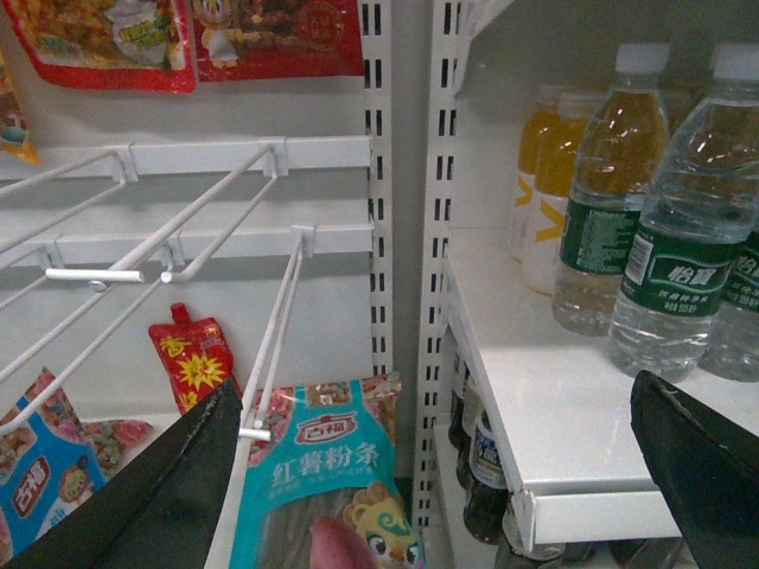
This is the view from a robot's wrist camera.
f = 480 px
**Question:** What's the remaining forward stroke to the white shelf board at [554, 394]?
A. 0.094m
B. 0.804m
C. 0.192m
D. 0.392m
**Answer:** C.

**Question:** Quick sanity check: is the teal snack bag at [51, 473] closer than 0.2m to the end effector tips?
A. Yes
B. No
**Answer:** B.

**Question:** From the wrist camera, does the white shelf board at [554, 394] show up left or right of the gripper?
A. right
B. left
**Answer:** A.

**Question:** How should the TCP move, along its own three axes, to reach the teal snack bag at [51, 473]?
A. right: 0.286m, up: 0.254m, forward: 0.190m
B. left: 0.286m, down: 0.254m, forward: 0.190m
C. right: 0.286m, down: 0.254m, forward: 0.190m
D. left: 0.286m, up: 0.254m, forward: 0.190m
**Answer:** B.

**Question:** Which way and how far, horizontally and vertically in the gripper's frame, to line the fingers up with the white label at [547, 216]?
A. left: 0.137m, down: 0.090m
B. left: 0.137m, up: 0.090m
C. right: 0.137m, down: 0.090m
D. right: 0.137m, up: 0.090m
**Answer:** C.

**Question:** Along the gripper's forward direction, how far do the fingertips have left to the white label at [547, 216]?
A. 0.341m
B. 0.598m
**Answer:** A.

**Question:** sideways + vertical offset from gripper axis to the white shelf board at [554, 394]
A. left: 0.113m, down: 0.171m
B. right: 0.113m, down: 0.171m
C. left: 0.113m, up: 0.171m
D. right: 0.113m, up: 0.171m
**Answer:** B.

